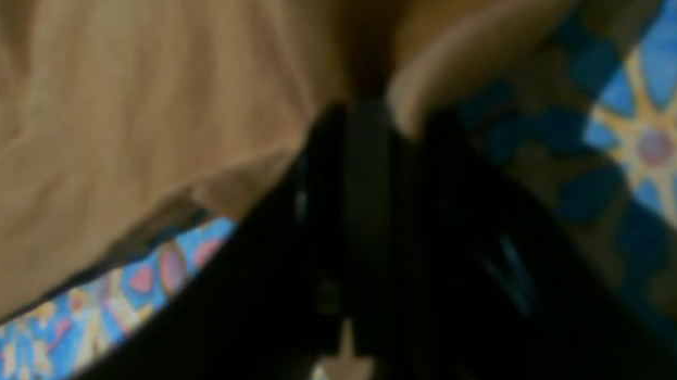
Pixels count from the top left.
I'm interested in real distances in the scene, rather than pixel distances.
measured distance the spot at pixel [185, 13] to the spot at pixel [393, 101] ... 7.2 centimeters
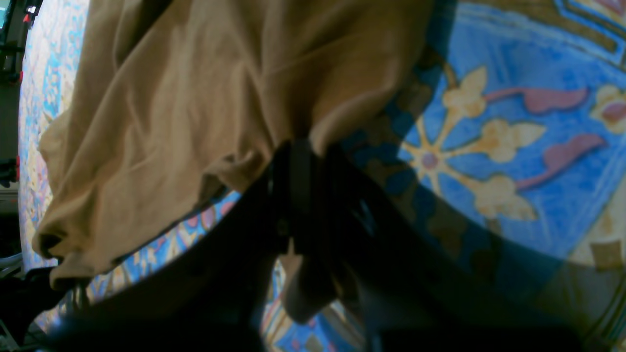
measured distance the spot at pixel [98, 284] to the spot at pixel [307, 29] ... 37.6 centimeters
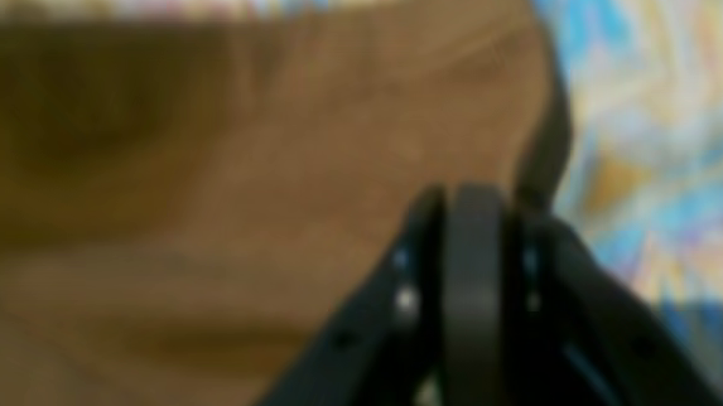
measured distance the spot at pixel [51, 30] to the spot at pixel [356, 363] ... 10.8 centimeters
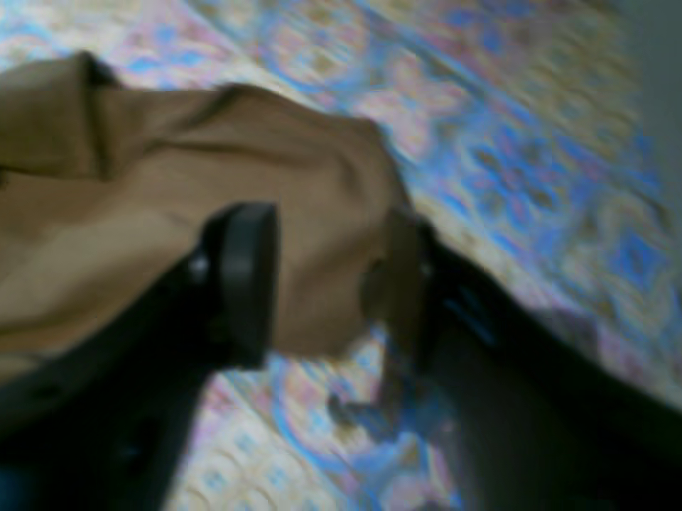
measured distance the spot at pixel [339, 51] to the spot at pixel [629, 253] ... 23.6 centimeters
